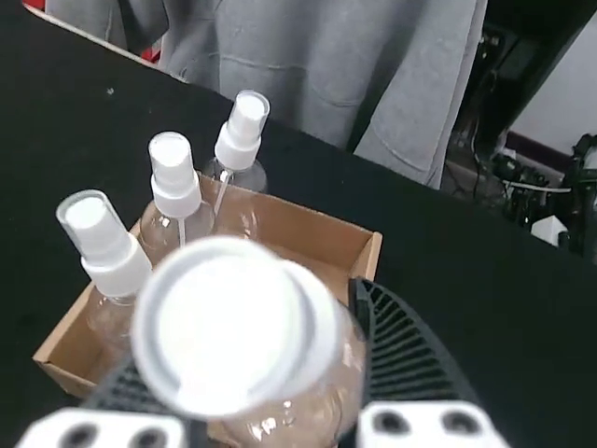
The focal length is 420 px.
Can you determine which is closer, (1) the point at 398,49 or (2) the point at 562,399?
(2) the point at 562,399

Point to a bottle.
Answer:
[298, 406]

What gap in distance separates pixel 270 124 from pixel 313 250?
14.6 centimetres

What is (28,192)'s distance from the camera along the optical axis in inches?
12.52

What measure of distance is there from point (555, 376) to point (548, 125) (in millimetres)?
1641

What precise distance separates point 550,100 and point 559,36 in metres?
0.277

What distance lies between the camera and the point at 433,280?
0.333 meters

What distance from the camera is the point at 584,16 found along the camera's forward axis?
1.340 meters

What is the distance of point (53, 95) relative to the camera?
379mm

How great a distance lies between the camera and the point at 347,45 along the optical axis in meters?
0.520

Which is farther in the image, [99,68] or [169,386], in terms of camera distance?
[99,68]

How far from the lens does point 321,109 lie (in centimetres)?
57.5

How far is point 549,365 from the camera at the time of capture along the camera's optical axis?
0.307 meters

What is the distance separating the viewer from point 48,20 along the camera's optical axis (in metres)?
0.442

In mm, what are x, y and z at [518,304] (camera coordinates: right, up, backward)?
(175, -67, -332)

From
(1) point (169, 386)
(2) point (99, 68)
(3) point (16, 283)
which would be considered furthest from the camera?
(2) point (99, 68)

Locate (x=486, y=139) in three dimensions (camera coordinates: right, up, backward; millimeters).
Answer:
(741, 306, -1636)

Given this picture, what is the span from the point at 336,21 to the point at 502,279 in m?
0.345
